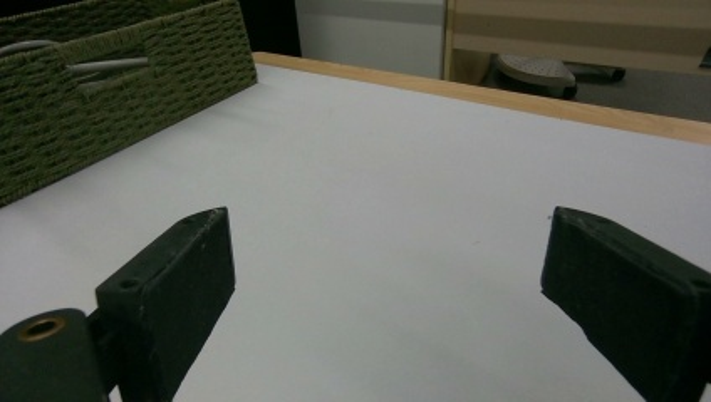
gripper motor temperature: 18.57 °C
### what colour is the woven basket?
dark green

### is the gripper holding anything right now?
no, it's empty

### What depth would a depth sensor at the camera report for the basket near (118, 76) in centimetres? A rough figure will do.
40

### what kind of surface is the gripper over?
it's over a plain white tabletop with a light wood edge.

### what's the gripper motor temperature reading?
the gripper motor is at 18.57 °c.

### Distance of the basket near (118, 76) relative to the spot at (193, 195) in centimetres? A rough figure will do.
18

